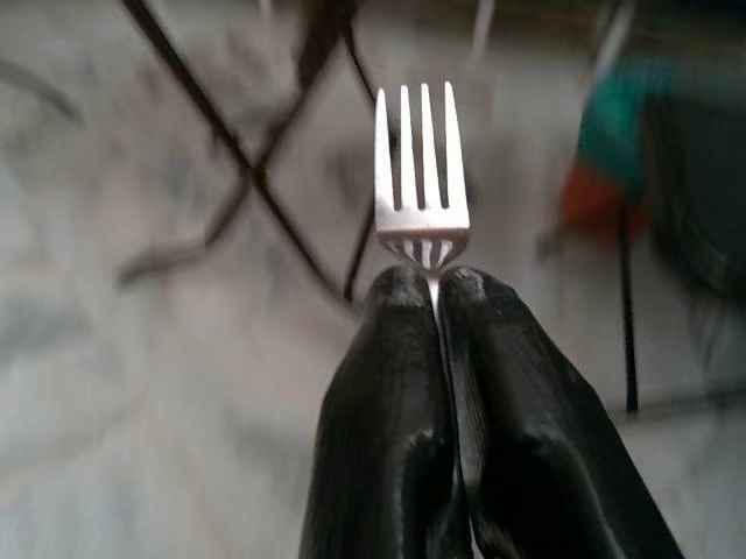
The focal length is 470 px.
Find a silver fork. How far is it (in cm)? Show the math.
Position in the image: (426, 235)
Opposite edges: (375, 208), (465, 197)
Apparent span = √((465 - 375)² + (208 - 197)²) = 91 px
Physical span ≈ 2.3 cm
Depth = focal length · physical span / apparent span = 470 · 2.3 / 91 = 11.9 cm
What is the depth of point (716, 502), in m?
0.771
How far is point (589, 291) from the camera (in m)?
0.897
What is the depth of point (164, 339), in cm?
81.7
